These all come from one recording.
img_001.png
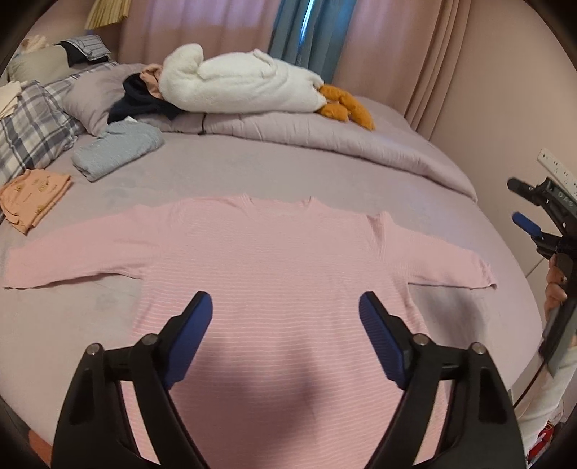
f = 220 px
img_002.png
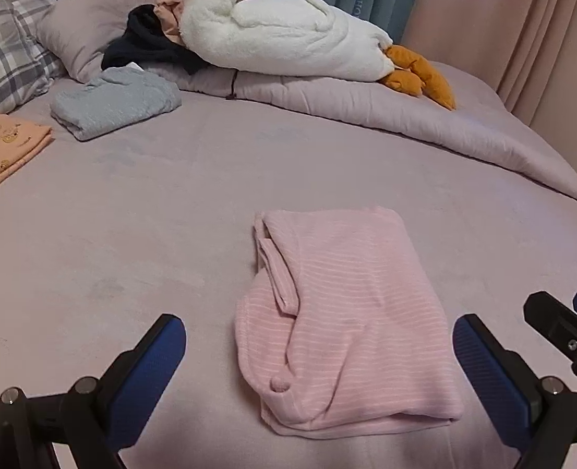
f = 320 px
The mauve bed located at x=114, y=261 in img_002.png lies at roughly 292 millimetres from the camera.
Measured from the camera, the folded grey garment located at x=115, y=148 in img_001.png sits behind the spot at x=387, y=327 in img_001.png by 301 millimetres.
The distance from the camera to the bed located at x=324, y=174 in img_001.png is 508 millimetres.
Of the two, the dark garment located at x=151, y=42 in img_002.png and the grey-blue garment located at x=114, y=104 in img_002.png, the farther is the dark garment.
